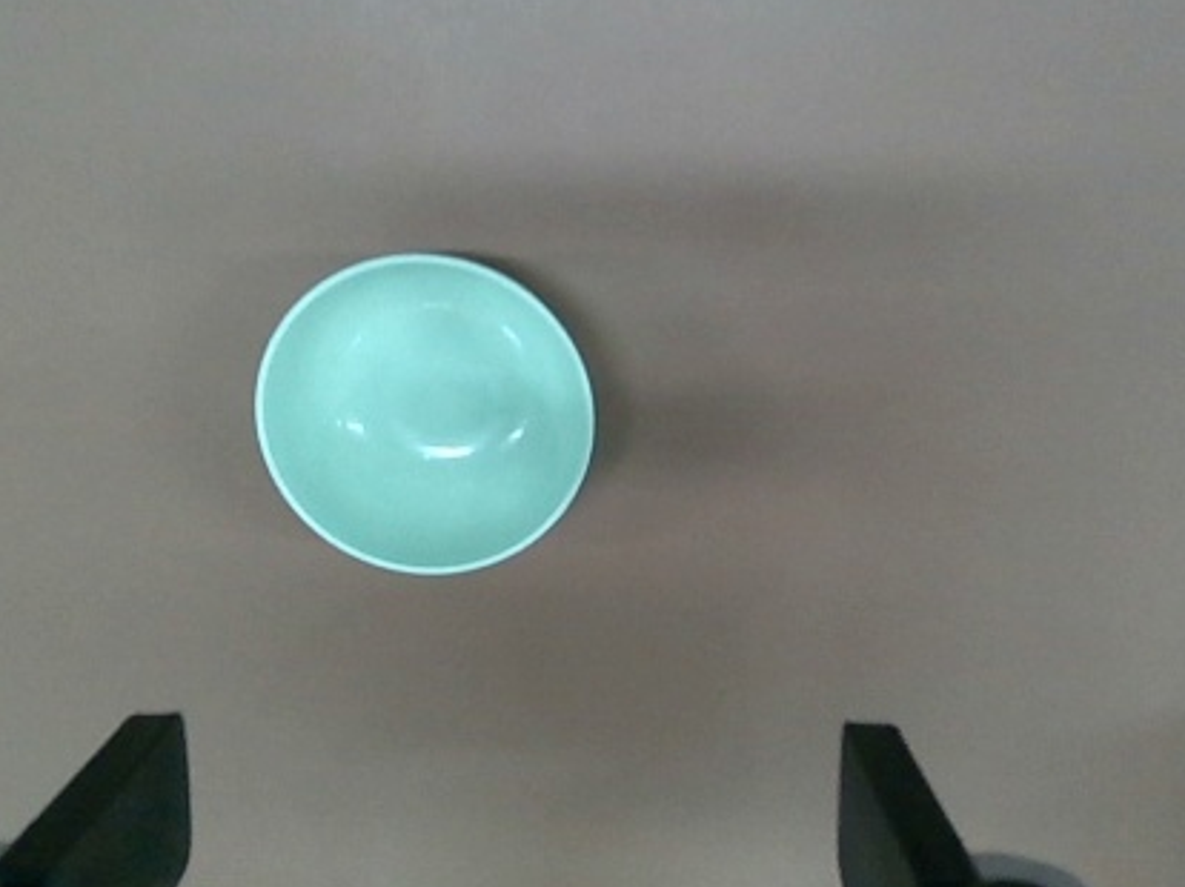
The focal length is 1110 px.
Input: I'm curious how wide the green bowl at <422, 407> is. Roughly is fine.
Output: 14 centimeters
